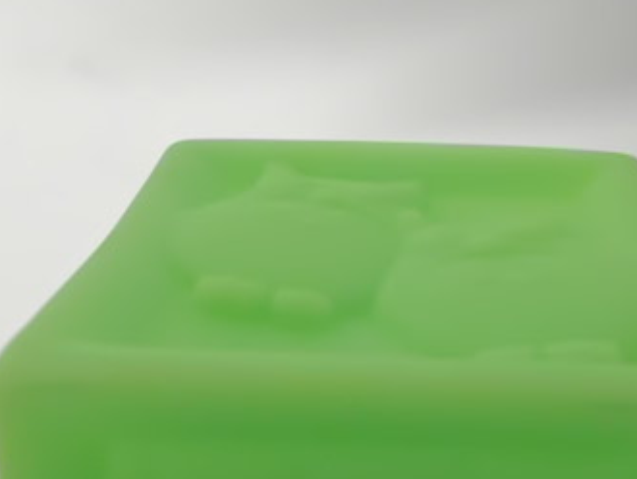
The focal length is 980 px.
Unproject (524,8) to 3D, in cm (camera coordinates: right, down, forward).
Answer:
(5.2, -5.8, 24.0)

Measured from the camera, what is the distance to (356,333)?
0.078m

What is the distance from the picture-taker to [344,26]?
9.67 inches

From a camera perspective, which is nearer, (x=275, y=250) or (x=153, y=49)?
(x=275, y=250)

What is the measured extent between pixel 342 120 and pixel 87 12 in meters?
0.070

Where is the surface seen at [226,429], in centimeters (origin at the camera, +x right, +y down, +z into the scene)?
(-0.6, 1.3, 7.1)

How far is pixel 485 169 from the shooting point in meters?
0.098

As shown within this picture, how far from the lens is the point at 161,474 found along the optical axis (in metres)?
0.074

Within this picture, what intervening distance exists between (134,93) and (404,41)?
0.071 meters

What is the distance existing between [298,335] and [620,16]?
189mm

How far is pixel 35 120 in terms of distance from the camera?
26.2cm

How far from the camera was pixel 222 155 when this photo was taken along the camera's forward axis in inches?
3.95

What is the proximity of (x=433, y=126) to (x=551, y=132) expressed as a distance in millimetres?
31

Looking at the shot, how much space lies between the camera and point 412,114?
25.3 centimetres

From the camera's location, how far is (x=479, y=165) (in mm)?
99

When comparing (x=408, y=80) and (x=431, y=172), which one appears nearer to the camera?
(x=431, y=172)

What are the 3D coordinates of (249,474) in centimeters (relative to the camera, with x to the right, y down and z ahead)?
(-0.5, 1.7, 7.3)

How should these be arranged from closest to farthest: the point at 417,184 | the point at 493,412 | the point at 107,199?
the point at 493,412 → the point at 417,184 → the point at 107,199

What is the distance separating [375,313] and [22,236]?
21.4 centimetres

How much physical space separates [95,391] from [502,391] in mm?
28

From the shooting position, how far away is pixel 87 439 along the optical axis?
73mm

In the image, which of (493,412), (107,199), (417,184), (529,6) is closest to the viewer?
(493,412)

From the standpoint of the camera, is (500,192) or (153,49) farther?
(153,49)
